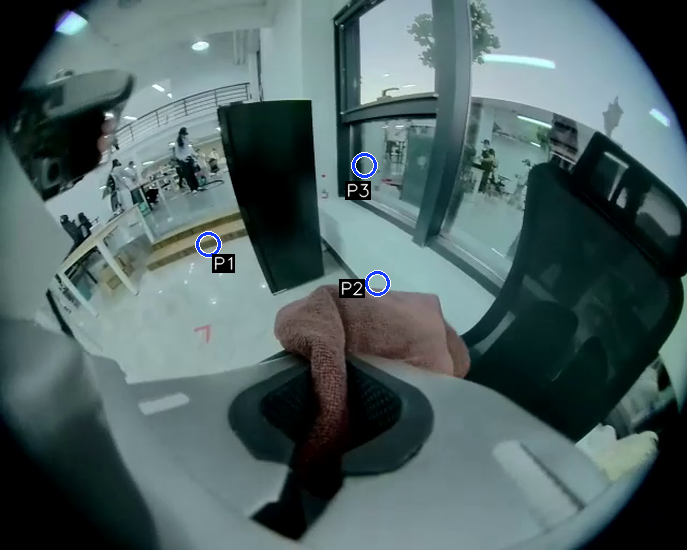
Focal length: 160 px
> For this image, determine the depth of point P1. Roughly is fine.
Approx. 151 cm.
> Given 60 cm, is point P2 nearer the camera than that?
No.
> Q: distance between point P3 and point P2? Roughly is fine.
Approx. 103 cm.
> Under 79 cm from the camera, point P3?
No.
